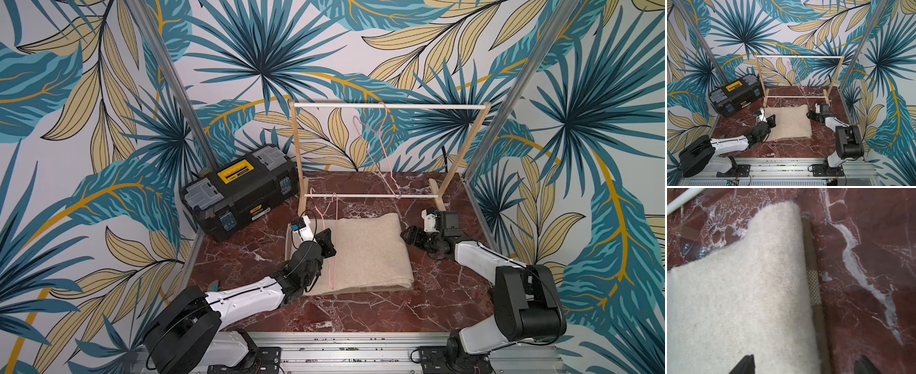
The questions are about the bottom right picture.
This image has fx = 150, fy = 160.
Projected onto the approach axis, the distance from the fingertips to the thin brown strip at pixel (816, 284) comes to 68 mm.
Measured against the claw, the scarf at pixel (720, 308) lies left.
Along the tool axis, the scarf at pixel (720, 308) sits beyond the tool tip by 92 mm.
Relative to the end effector, the thin brown strip at pixel (816, 284) falls on the right.
